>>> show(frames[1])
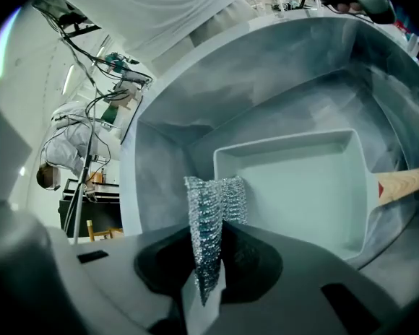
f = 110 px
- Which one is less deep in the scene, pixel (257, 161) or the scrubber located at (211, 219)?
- Of pixel (257, 161) and the scrubber located at (211, 219), nearest the camera position is the scrubber located at (211, 219).
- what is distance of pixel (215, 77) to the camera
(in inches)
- From where the picture was taken, pixel (215, 77) is about 4.5 inches away.
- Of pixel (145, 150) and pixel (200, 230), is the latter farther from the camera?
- no
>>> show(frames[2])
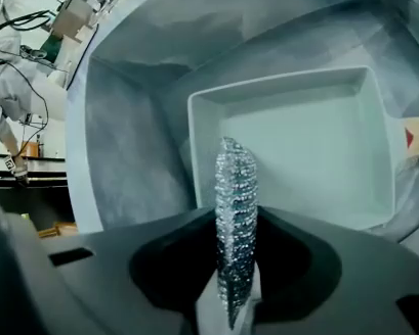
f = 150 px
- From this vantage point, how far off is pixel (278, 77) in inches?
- Pixel (278, 77) is at a depth of 4.9 inches.
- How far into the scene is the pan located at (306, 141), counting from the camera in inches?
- The z-distance from the camera to the pan located at (306, 141) is 5.8 inches.
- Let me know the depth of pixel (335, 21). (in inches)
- The scene depth at pixel (335, 21) is 4.1 inches.
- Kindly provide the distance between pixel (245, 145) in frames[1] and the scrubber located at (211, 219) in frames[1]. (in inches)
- The distance separating pixel (245, 145) in frames[1] and the scrubber located at (211, 219) in frames[1] is roughly 4.2 inches.
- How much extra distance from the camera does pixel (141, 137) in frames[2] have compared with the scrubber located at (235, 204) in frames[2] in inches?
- Compared with the scrubber located at (235, 204) in frames[2], pixel (141, 137) in frames[2] is farther from the lens by 3.5 inches.
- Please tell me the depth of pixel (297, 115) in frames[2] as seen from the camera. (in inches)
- Looking through the camera, pixel (297, 115) in frames[2] is about 5.8 inches away.
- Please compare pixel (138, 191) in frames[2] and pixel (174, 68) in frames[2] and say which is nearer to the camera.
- Out of pixel (138, 191) in frames[2] and pixel (174, 68) in frames[2], closest to the camera is pixel (138, 191) in frames[2].
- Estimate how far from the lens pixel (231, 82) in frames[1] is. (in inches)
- The z-distance from the camera to pixel (231, 82) in frames[1] is 4.9 inches.
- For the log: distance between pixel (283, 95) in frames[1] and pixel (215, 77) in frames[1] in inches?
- Measured point to point, pixel (283, 95) in frames[1] and pixel (215, 77) in frames[1] are 5.2 inches apart.
